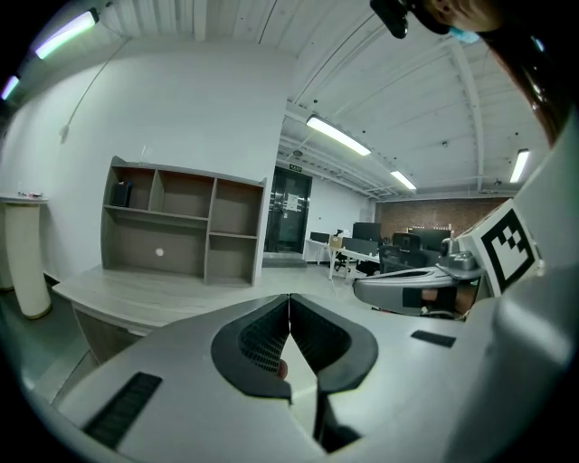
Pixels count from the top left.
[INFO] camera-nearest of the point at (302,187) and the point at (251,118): the point at (251,118)
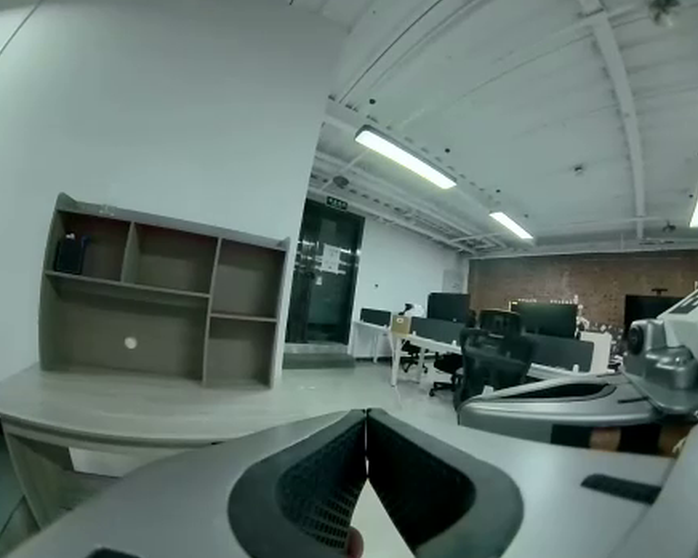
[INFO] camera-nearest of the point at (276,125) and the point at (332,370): the point at (276,125)
